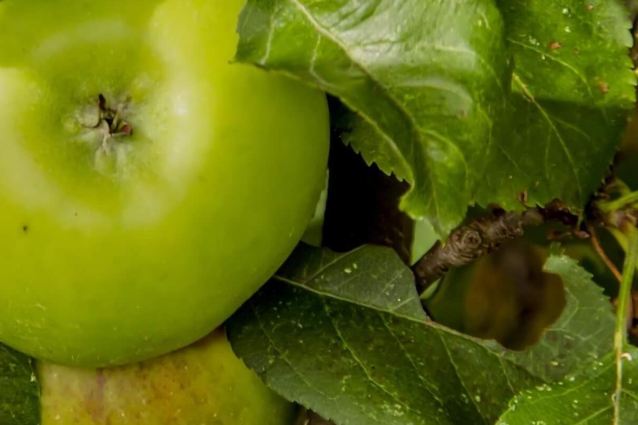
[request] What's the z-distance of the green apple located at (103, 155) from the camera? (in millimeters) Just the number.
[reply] 282
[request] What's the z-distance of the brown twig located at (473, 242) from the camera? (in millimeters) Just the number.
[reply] 323
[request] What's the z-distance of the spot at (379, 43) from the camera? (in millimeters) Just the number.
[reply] 259
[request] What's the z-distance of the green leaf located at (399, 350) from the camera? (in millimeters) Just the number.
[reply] 316
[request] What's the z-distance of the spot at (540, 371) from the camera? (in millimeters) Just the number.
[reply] 319
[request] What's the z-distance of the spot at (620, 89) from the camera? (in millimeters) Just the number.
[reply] 300
